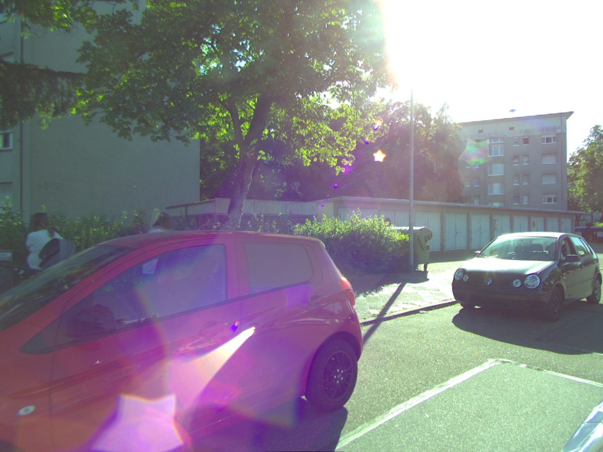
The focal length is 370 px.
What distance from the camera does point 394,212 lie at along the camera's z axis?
19.7 m

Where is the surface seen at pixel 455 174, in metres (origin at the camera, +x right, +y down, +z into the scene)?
(20.73, -6.61, 49.87)

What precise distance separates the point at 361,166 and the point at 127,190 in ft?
64.9

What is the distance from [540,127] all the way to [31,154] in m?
57.4

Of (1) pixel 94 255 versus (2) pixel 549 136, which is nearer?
(1) pixel 94 255

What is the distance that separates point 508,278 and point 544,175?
5413 centimetres

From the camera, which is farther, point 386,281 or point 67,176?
point 67,176

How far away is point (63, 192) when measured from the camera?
54.1 feet

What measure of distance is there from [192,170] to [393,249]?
657 inches

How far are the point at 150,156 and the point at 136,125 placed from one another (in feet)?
48.7

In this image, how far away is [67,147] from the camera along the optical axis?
16.6 metres

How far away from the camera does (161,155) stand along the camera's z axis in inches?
856

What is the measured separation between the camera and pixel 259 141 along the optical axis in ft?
33.6

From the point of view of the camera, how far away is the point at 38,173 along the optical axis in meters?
15.5

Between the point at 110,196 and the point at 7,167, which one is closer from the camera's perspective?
the point at 7,167

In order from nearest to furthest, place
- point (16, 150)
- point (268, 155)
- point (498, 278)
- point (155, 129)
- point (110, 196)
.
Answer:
1. point (498, 278)
2. point (155, 129)
3. point (268, 155)
4. point (16, 150)
5. point (110, 196)

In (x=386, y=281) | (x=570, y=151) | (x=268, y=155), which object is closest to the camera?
(x=386, y=281)

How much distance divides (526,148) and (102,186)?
53.6 metres

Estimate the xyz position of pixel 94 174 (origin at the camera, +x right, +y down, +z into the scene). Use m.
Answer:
(-9.82, -2.33, 17.84)

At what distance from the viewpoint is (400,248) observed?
1150 cm

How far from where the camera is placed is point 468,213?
23.7 meters

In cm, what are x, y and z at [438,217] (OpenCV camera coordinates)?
(810, -49, 2191)

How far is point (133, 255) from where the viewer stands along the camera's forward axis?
2251 millimetres
